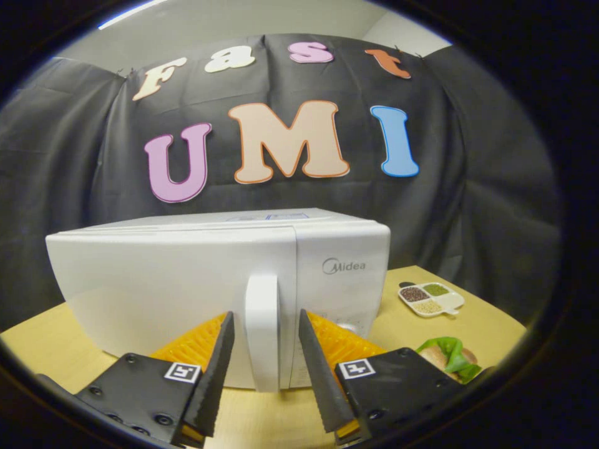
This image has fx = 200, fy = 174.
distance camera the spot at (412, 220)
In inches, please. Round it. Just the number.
26
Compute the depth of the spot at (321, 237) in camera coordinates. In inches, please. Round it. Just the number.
6
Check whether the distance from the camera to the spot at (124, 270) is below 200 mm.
yes
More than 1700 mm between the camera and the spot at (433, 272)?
no
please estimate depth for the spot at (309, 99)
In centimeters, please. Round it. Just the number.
58
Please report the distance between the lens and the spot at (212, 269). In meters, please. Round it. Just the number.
0.13
